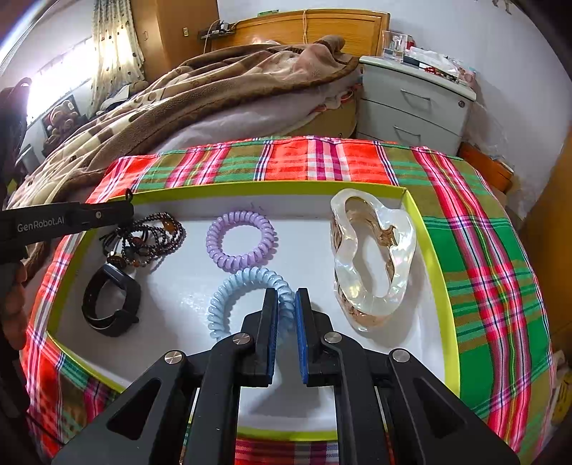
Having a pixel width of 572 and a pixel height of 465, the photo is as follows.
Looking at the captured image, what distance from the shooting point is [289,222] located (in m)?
0.169

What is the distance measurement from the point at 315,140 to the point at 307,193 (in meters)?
0.117

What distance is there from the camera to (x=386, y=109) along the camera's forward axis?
1.956ft

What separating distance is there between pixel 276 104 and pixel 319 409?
55.8 centimetres

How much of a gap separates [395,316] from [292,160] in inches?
6.94

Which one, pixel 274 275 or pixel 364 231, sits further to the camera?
pixel 364 231

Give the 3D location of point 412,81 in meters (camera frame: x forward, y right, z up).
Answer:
(0.464, 0.399, 0.497)

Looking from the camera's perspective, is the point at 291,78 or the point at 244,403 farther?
the point at 291,78

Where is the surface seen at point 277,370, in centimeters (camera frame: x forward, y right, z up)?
(10.7, -0.4, -7.2)

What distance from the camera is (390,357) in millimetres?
63

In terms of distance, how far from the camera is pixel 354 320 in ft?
0.386

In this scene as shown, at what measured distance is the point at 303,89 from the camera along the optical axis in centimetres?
46.2

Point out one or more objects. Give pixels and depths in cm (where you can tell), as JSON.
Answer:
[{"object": "purple coil hair tie", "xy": [215, 247]}, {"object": "plaid cloth", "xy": [483, 250]}, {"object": "brown blanket", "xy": [215, 82], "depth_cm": 42.2}, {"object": "pale blue coil hair tie", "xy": [229, 290]}, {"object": "black wristband", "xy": [118, 286], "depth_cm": 13.1}, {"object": "necklace", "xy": [157, 236]}]

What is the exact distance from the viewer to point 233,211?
0.173m

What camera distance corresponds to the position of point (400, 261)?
0.104m

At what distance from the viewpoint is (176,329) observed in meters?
0.123

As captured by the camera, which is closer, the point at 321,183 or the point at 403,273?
the point at 403,273

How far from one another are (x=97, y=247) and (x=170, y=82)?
3.795 ft
